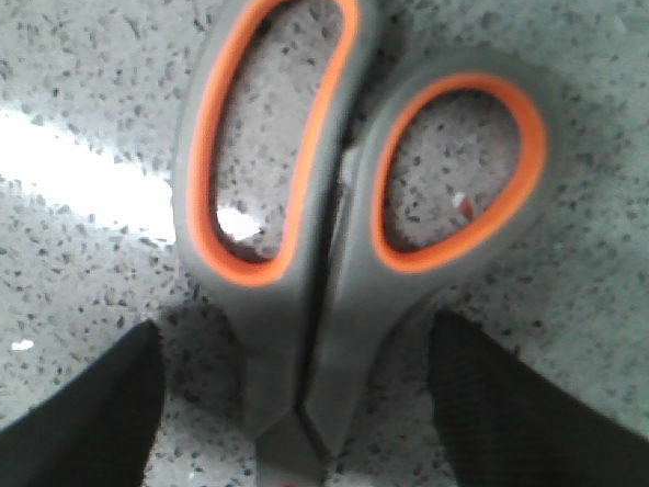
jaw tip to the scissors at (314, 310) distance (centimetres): 1.0
